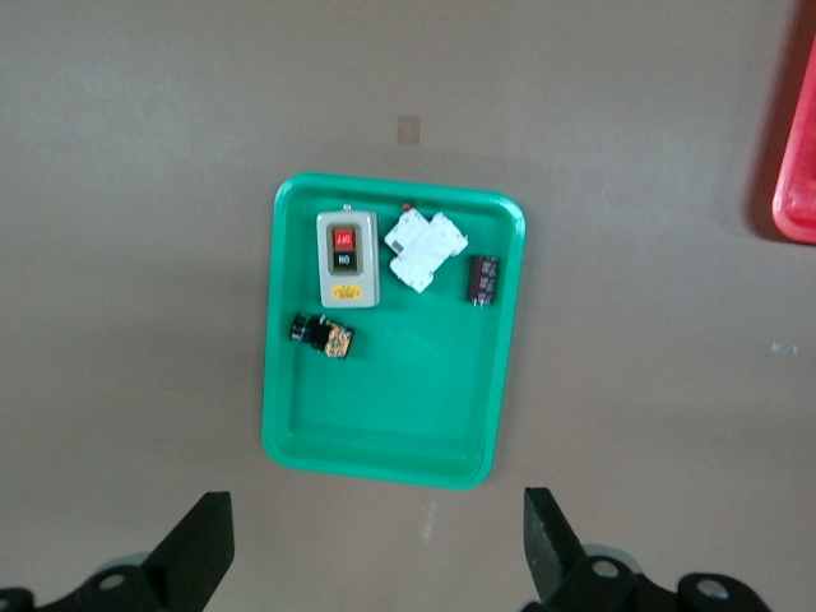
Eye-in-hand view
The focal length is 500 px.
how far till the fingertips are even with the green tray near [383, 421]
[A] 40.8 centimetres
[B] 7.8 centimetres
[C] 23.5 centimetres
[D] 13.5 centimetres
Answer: [A]
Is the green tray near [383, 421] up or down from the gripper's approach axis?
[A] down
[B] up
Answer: [A]
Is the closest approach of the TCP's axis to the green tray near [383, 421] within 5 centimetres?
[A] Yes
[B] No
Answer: [B]
